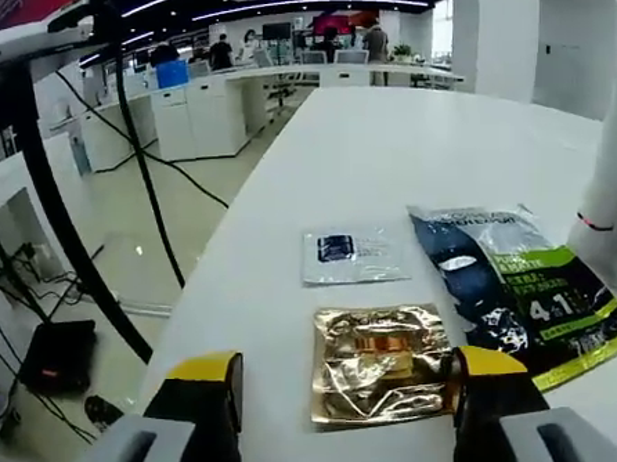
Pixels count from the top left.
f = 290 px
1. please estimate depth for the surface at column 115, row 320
41.4 cm.
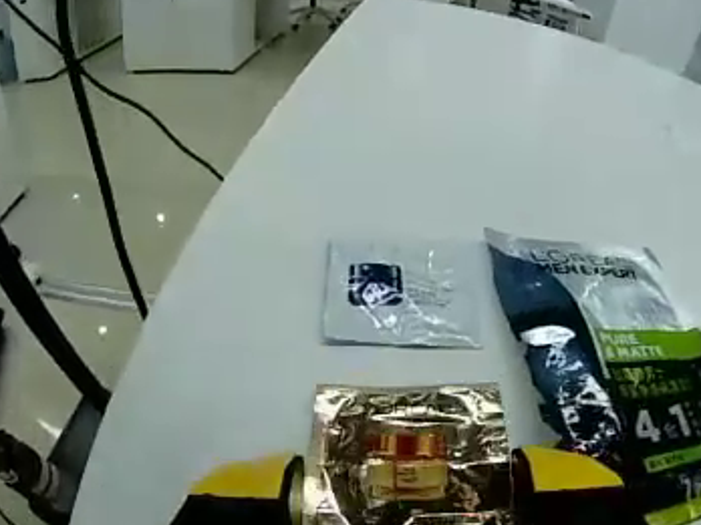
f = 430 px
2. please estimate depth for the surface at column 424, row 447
12.9 cm.
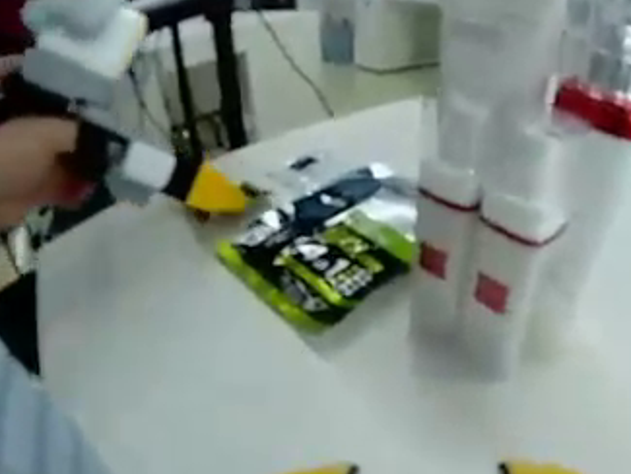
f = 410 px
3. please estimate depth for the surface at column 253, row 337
21.7 cm.
